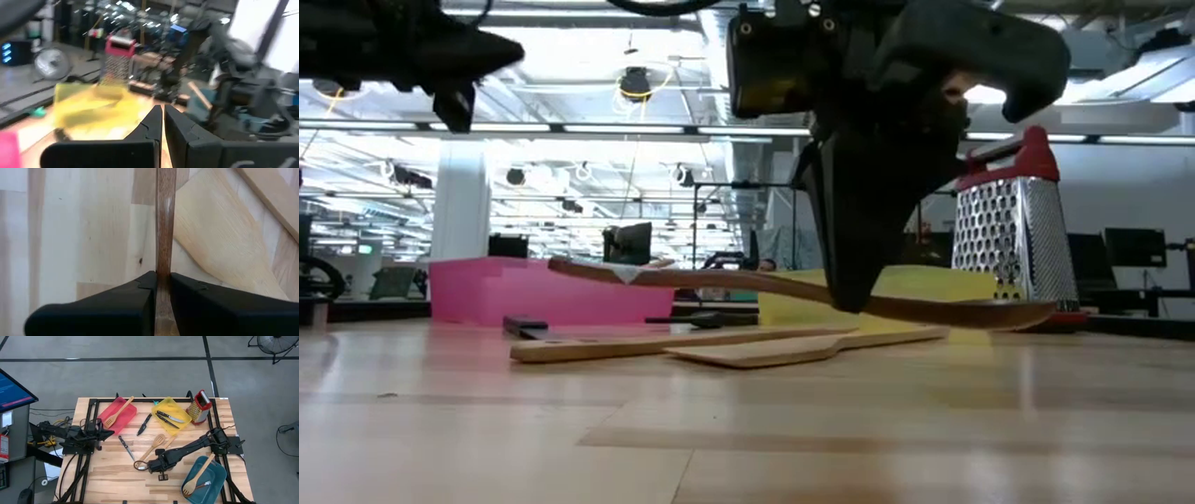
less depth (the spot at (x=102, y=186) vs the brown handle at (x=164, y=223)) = The brown handle at (x=164, y=223)
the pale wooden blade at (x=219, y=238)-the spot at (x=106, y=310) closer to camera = The spot at (x=106, y=310)
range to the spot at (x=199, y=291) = 61 millimetres
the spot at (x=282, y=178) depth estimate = 127 millimetres
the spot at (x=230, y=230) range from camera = 133 millimetres
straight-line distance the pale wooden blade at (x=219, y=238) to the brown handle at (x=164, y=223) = 63 millimetres
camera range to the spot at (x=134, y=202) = 130 millimetres
